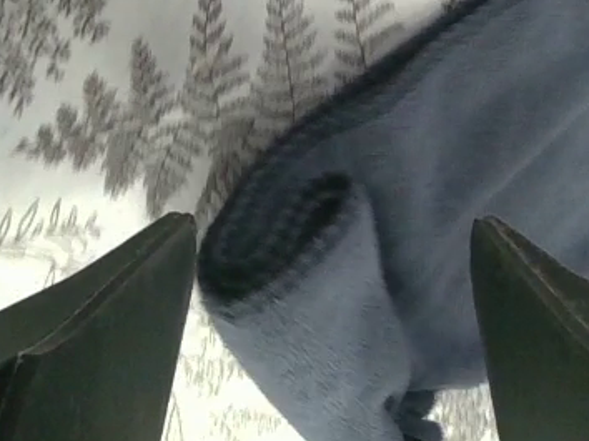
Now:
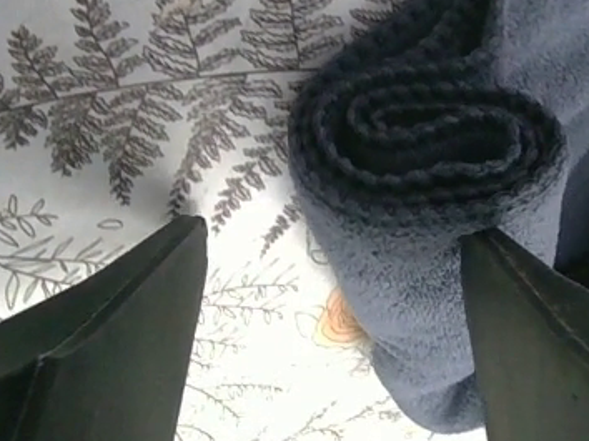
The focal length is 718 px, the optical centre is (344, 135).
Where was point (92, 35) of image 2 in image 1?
[142, 82]
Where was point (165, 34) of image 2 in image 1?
[195, 84]
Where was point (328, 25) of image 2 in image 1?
[316, 83]
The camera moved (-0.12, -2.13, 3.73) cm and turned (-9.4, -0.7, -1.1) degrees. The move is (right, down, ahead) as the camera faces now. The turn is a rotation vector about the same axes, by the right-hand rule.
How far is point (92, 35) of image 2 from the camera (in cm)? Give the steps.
Same point in image 1: (142, 82)
Lens distortion: small
Without the rotation = (142, 82) rotated by (9.4, 0.7, 1.1) degrees = (148, -43)
Shift in y = -43 − 35 = -78 px
Pixels from centre = -43 − 135 = -178 px
Depth = (focal length × move down − pixels from centre × move ahead) / shift = (718 × (-2.13) − (-178) × 3.73) / (-78) = (-1529.34 − (-663.94)) / (-78) = -865.4 / (-78) = 11.1 cm
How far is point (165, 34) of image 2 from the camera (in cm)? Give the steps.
Same point in image 1: (195, 84)
Lens distortion: small
Without the rotation = (195, 84) rotated by (9.4, 0.7, 1.1) degrees = (203, -39)
Shift in y = -39 − 34 = -73 px
Pixels from centre = -39 − 135 = -174 px
Depth = (focal length × move down − pixels from centre × move ahead) / shift = (718 × (-2.13) − (-174) × 3.73) / (-73) = (-1529.34 − (-649.02)) / (-73) = -880.32 / (-73) = 12.1 cm
